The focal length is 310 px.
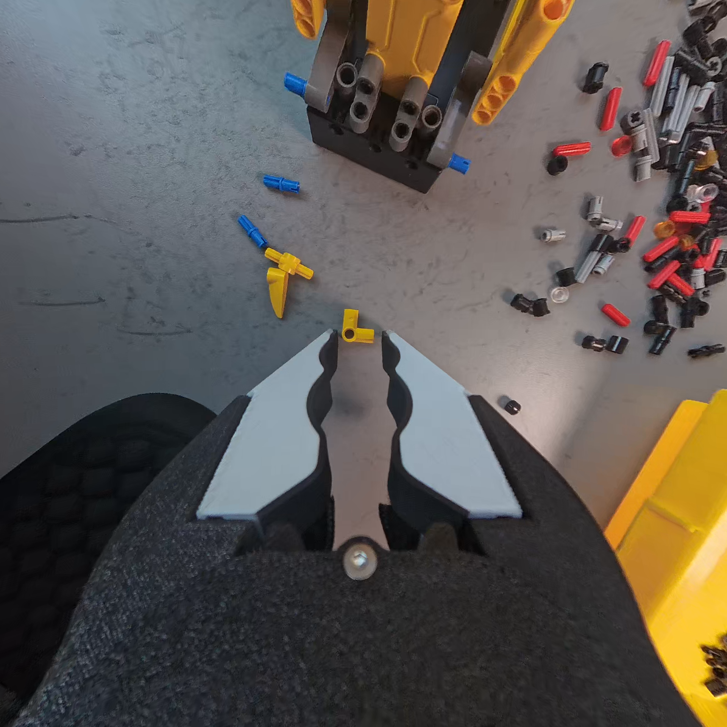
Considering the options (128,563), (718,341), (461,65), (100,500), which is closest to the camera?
(128,563)

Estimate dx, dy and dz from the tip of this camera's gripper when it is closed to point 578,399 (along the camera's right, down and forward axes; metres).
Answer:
(0.120, 0.035, 0.018)

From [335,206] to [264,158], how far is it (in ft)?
0.122

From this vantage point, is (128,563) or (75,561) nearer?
(128,563)

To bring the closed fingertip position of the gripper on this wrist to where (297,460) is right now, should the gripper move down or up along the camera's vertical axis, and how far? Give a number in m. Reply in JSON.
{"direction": "down", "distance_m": 0.038}

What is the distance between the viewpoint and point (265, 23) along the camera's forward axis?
0.421 ft

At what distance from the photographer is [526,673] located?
0.040 metres

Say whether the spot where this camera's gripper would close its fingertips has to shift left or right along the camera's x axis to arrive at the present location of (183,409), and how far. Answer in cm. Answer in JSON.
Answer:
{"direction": "left", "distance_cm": 8.7}

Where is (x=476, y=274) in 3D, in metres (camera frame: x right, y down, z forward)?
(0.057, -0.045, 0.154)

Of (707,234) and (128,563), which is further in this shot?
(707,234)

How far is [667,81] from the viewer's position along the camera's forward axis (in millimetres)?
138

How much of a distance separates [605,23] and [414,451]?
0.206 m

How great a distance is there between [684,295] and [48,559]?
344mm

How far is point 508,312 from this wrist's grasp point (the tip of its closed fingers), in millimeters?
77

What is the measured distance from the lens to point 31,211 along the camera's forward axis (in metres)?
0.136

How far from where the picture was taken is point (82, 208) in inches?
5.41

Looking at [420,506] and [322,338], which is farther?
[322,338]

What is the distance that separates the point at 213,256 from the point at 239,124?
0.058 metres

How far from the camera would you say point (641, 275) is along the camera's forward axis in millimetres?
159

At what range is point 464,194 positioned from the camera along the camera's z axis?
0.147 metres

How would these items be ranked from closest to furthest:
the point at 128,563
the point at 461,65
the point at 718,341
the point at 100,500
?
the point at 128,563, the point at 461,65, the point at 100,500, the point at 718,341

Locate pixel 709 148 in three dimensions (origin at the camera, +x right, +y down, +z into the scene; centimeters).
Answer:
(16.2, -10.1, 14.3)

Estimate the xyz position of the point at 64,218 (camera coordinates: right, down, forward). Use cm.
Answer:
(-13.5, -6.5, 13.8)

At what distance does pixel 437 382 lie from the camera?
0.101m

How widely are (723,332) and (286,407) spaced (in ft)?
0.775

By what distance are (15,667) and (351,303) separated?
10.03 inches

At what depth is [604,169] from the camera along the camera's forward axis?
0.148 m
